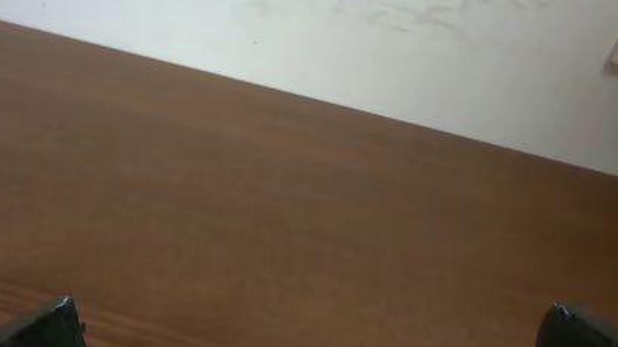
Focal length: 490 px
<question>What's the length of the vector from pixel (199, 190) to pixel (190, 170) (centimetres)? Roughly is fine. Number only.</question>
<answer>3</answer>
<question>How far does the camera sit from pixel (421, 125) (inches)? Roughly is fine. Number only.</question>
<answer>25</answer>
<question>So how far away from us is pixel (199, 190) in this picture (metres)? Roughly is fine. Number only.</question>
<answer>0.41</answer>
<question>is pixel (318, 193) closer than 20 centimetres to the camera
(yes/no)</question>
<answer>No.</answer>
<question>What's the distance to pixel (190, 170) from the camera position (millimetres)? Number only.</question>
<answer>435</answer>
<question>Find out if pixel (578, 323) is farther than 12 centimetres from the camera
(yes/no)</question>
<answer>No.</answer>
